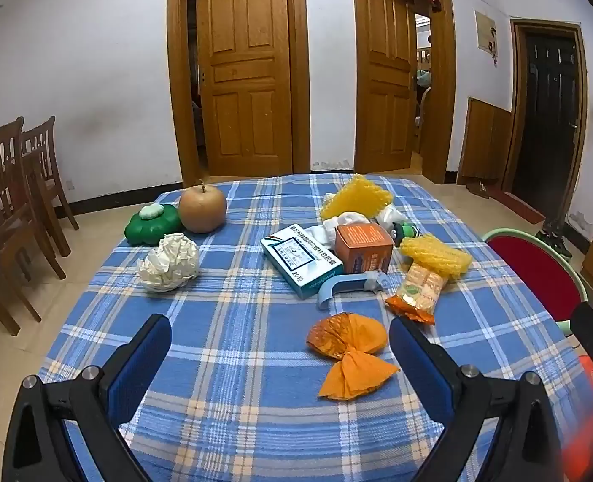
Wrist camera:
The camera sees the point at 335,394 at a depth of 15 centimetres.
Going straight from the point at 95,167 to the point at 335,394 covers 231 centimetres.
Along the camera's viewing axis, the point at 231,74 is 176 centimetres out.
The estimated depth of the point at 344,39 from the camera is 143 centimetres.
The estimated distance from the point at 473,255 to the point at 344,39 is 186 centimetres.
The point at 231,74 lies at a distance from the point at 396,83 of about 149 centimetres.
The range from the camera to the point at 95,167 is 159 centimetres.
